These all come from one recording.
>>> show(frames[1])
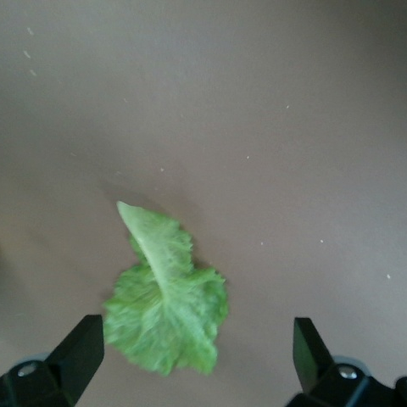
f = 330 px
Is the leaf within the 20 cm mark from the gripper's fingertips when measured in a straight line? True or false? true
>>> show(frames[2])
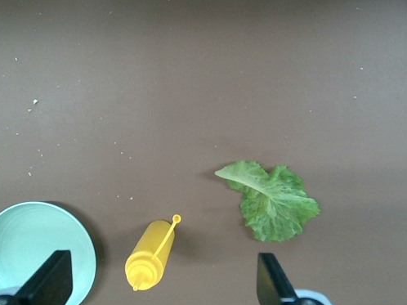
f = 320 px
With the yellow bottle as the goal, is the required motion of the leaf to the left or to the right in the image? left
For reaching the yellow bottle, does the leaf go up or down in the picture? down
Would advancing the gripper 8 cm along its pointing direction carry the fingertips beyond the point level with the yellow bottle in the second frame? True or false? false
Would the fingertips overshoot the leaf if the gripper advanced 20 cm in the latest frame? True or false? false
